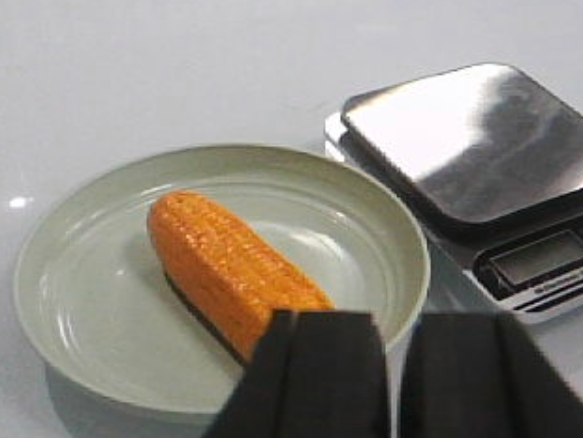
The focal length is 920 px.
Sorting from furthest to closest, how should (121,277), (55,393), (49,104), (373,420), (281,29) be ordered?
(281,29) > (49,104) > (121,277) > (55,393) > (373,420)

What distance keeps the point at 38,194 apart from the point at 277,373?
0.47 m

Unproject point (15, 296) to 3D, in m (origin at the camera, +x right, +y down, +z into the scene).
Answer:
(-0.122, 0.034, 0.437)

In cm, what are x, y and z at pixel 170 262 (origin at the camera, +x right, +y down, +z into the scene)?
(-5.8, 2.1, 46.1)

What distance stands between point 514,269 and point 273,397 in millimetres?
385

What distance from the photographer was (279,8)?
29.66 inches

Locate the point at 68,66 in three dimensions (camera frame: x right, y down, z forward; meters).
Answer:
(-0.157, -0.109, 0.674)

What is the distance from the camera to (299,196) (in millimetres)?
529

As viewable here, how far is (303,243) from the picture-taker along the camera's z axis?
0.50m

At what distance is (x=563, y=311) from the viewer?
44.4 cm

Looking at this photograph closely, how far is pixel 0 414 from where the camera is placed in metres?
0.42

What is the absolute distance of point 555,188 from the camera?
1.623 ft

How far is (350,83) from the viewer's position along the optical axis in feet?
2.16

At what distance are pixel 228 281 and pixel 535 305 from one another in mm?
148

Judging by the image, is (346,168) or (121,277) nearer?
(121,277)

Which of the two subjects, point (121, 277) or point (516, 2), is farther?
point (516, 2)

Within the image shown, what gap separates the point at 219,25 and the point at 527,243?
35.1cm

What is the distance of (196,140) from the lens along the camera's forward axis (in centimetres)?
59.9

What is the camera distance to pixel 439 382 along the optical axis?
0.322 ft

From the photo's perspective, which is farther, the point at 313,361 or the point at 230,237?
the point at 230,237

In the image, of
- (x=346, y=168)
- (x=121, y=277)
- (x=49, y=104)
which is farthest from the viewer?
(x=49, y=104)

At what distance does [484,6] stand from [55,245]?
442 mm

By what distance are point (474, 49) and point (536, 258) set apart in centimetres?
28.0
